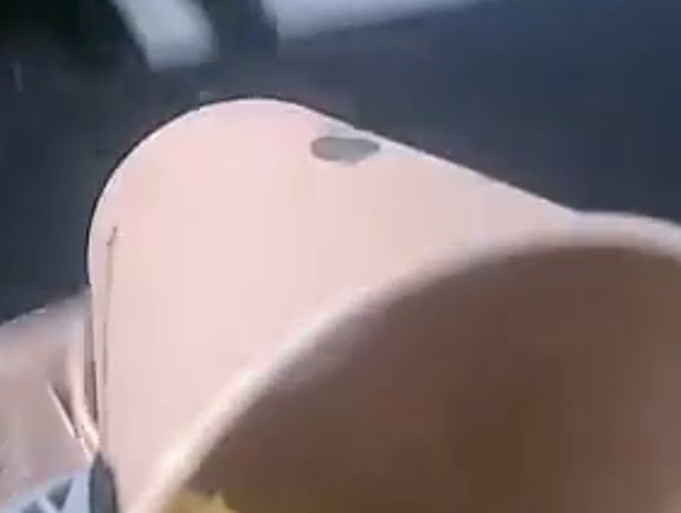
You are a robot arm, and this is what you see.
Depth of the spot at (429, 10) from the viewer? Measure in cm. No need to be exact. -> Somewhere near 56 cm.
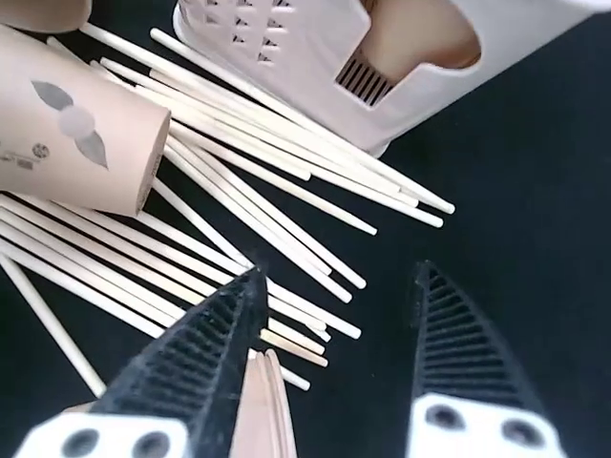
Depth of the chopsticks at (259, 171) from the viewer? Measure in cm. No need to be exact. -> Somewhere near 24 cm.
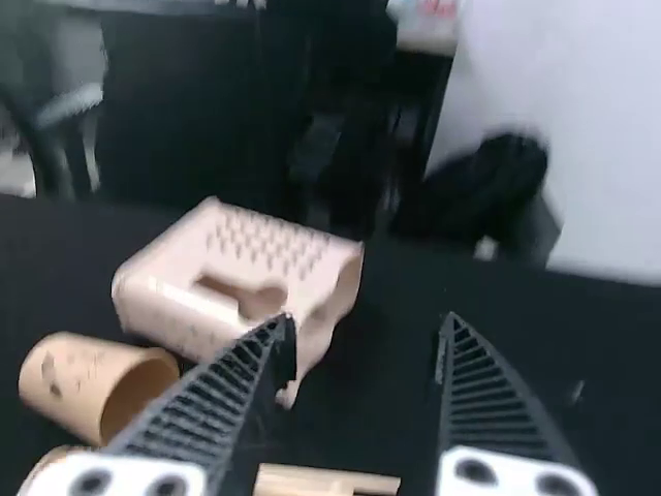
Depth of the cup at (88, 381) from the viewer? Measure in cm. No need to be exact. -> Somewhere near 30 cm.
